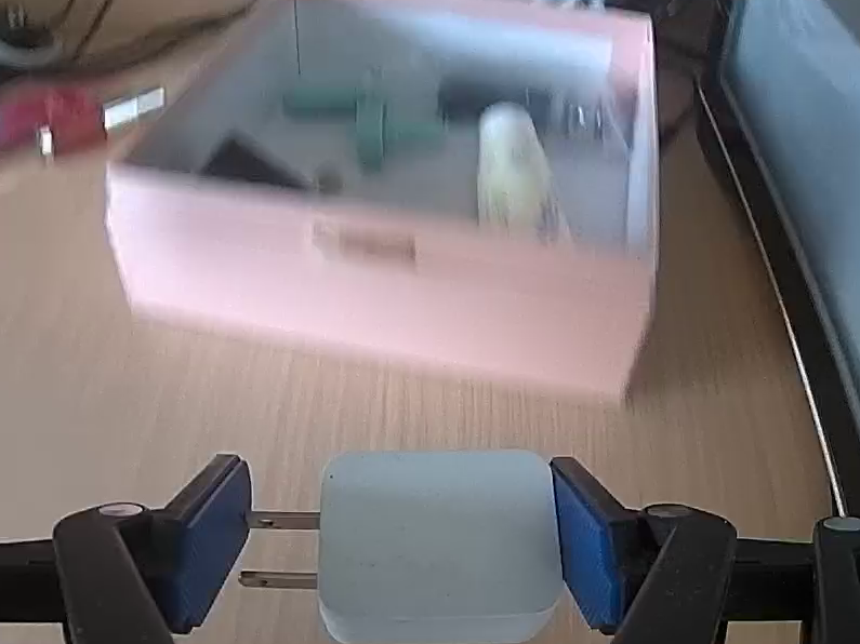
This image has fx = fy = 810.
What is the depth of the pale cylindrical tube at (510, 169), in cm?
36.0
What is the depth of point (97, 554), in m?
0.081
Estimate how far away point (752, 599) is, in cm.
8.0
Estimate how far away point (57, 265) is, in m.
0.346
